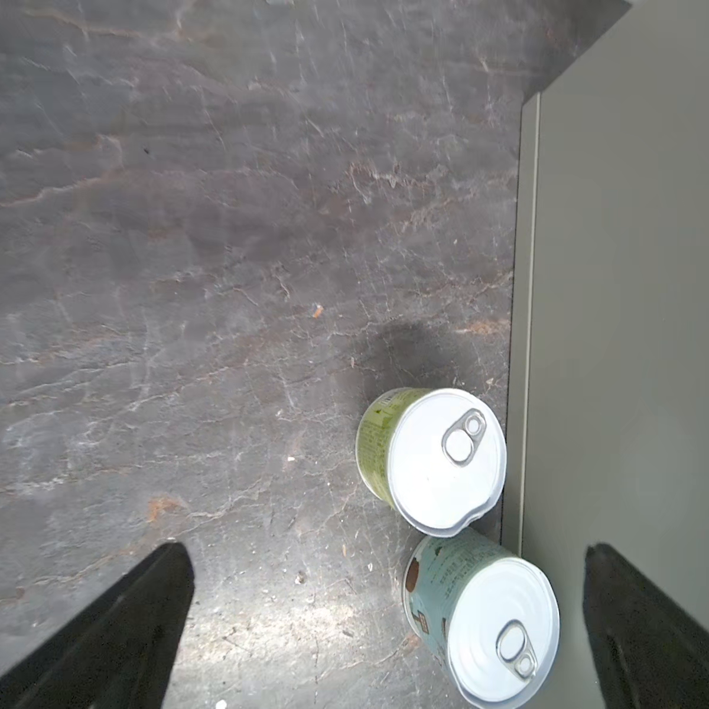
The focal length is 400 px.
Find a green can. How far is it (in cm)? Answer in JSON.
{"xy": [478, 599], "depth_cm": 22.2}
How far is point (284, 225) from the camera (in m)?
0.261
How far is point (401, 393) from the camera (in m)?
0.255
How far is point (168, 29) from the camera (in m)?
0.247
